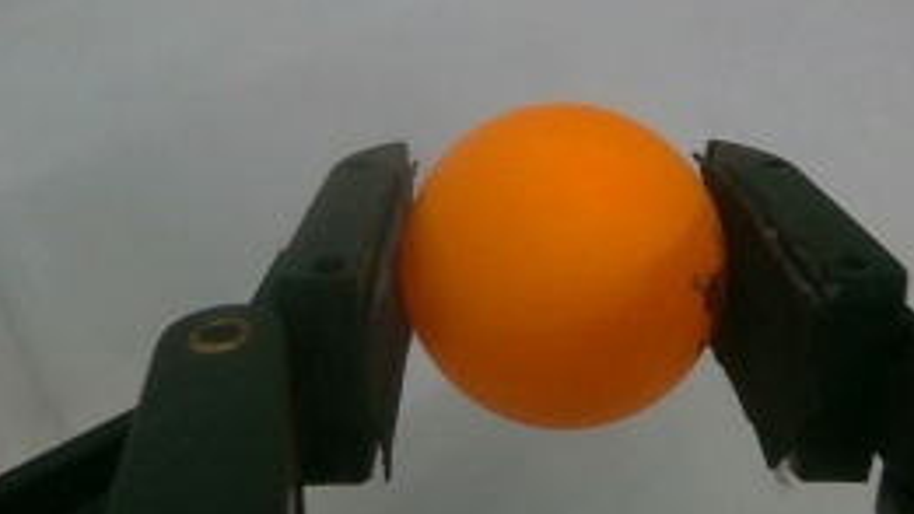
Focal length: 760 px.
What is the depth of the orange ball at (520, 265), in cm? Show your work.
Actual span ≈ 3.6 cm
Edges: (404, 265), (723, 265)
Span in pixels = 723 − 404 = 319 px
Depth = focal length × actual span ÷ span in pixels = 760 × 3.6 ÷ 319 = 8.6 cm
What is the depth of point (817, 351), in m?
0.069
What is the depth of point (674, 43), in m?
0.244
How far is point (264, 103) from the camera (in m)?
0.202
